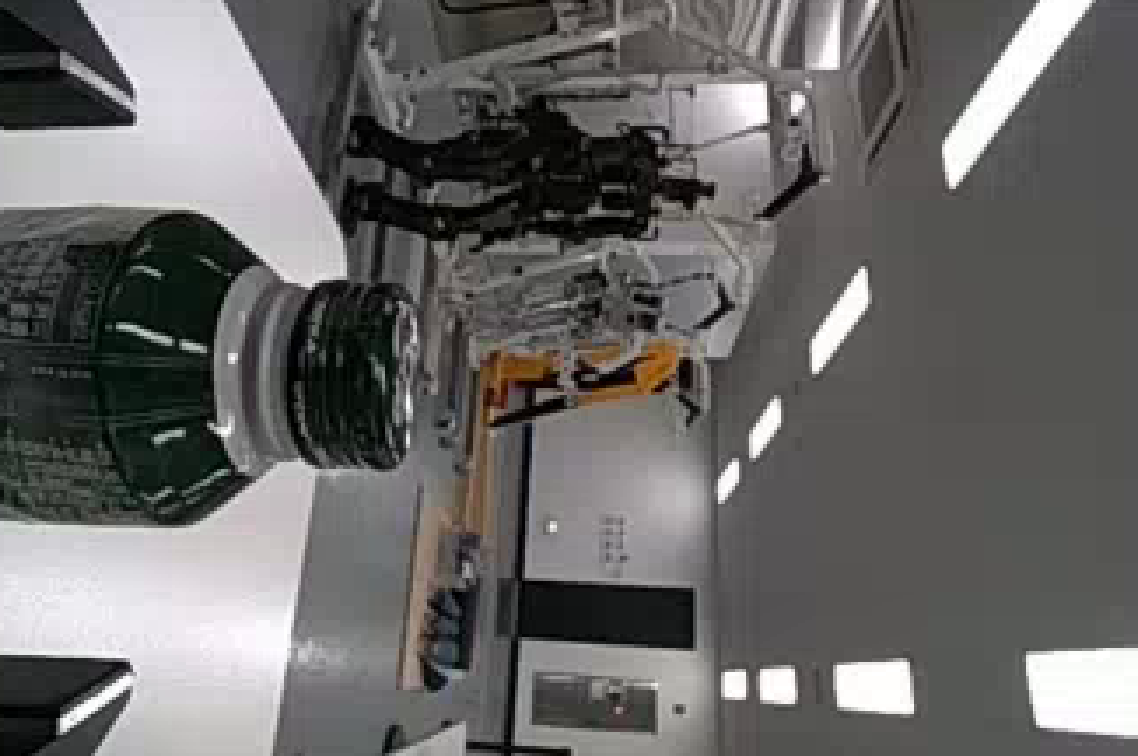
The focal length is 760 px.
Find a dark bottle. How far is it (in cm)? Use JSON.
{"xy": [103, 369], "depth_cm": 12.8}
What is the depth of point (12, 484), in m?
0.140
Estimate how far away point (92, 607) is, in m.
0.251
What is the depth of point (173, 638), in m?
0.302
